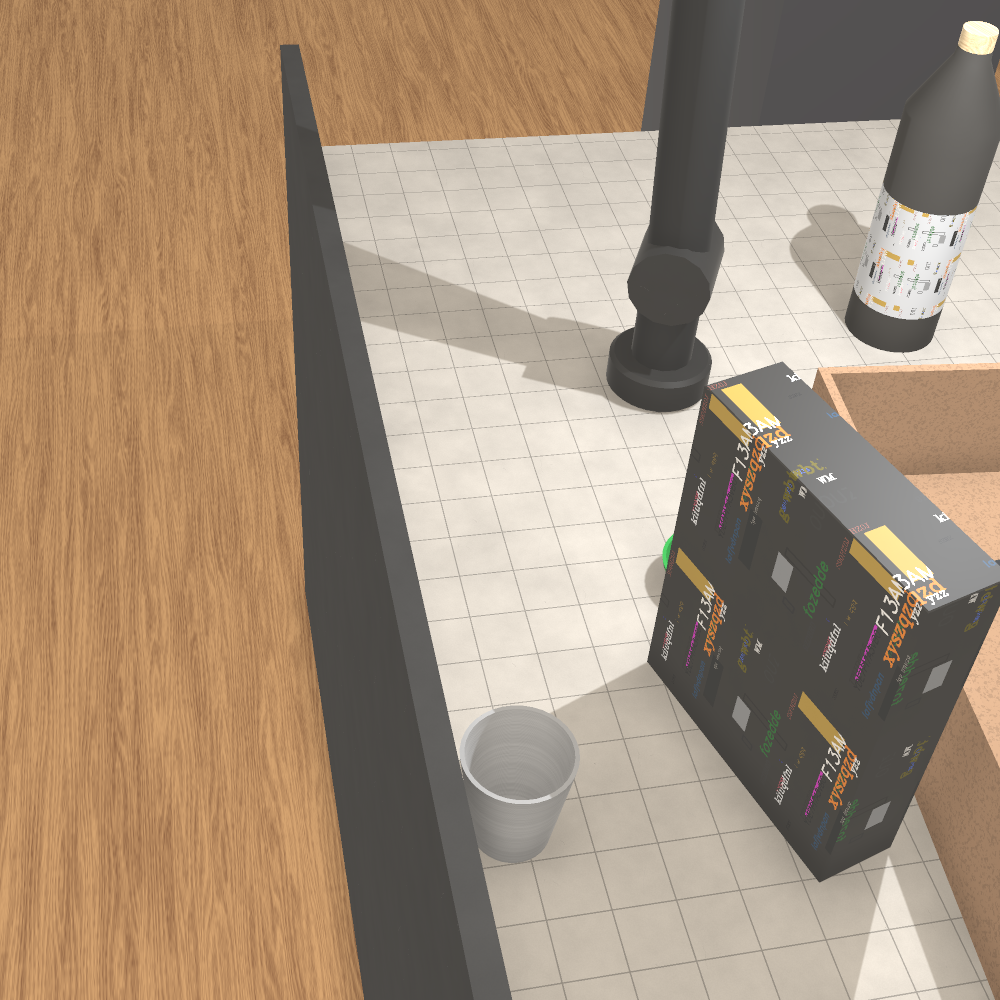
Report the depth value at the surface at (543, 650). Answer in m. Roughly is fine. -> Around 1.1 m.
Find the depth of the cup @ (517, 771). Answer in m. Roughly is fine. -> Around 1.0 m.
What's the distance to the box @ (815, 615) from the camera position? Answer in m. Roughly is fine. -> Around 0.9 m.
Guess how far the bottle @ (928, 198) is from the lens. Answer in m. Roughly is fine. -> Around 1.3 m.
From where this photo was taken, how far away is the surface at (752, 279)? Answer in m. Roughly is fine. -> Around 1.5 m.
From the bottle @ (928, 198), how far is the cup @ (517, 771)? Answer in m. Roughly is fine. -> Around 0.7 m.
